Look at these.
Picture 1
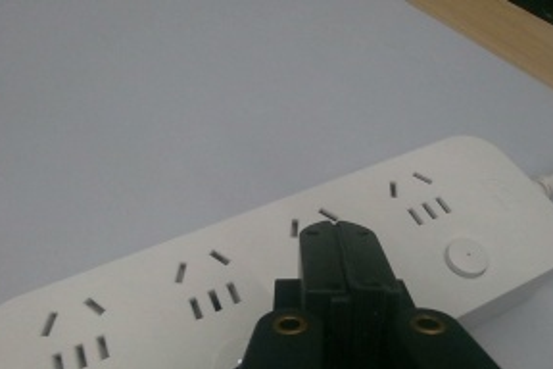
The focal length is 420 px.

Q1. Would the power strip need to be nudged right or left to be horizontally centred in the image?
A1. right

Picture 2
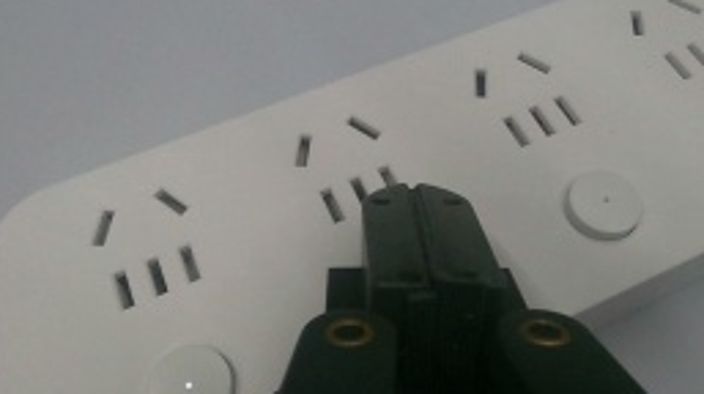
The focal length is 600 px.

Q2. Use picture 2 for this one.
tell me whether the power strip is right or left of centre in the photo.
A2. right

